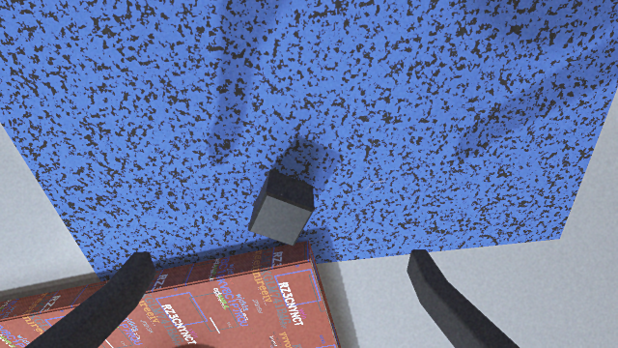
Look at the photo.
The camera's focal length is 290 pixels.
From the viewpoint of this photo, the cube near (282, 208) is 0.13 metres away.
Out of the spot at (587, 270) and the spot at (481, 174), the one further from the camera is the spot at (587, 270).
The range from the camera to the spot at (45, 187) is 0.15 metres.
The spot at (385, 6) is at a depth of 0.11 metres.
